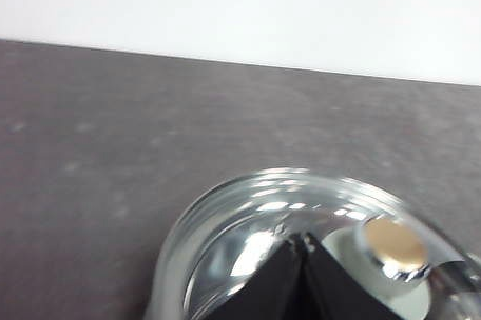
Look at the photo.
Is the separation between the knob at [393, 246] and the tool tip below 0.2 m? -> Yes.
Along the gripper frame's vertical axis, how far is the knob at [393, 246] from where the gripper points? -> Down: 0.065 m.
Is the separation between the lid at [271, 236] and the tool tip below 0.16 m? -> No.
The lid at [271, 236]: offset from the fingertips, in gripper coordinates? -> Left: 0.022 m, down: 0.114 m, forward: 0.200 m.
